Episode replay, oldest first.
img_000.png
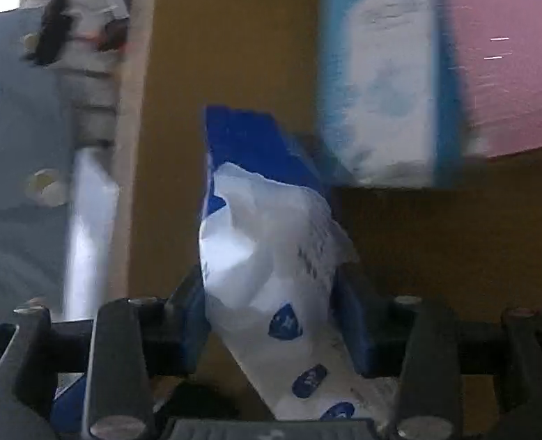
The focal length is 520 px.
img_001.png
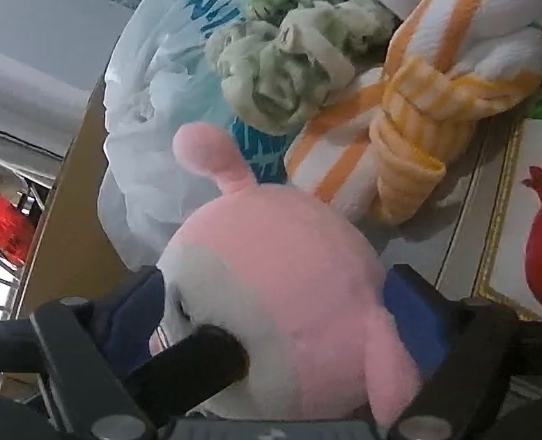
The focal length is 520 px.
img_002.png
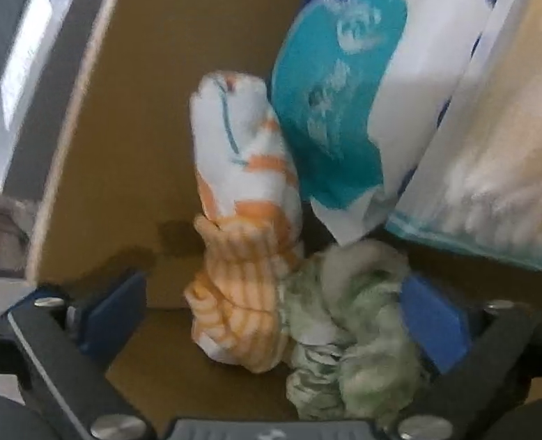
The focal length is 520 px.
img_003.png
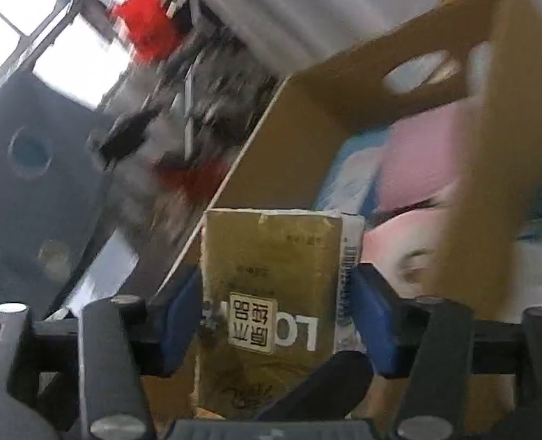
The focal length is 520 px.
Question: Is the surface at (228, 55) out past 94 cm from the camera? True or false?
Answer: True.

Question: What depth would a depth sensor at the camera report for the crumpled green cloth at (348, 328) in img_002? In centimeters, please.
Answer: Roughly 18.4 cm.

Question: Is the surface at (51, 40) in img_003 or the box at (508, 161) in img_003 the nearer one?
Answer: That's the box at (508, 161) in img_003.

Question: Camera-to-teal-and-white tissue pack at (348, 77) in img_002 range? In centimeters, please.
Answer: Around 18.6 cm.

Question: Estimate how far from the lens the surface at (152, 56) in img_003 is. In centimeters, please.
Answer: The camera is 214.5 cm from the surface at (152, 56) in img_003.

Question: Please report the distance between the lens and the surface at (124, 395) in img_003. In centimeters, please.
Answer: It's about 6.7 cm away.

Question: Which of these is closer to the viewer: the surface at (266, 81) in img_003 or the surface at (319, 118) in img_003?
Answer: The surface at (319, 118) in img_003 is closest.

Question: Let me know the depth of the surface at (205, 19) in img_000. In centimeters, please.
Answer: Close to 20.9 cm.

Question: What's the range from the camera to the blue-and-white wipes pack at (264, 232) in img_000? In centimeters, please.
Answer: About 12.1 cm.

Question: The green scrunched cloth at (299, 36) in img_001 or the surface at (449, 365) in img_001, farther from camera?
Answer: That would be the green scrunched cloth at (299, 36) in img_001.

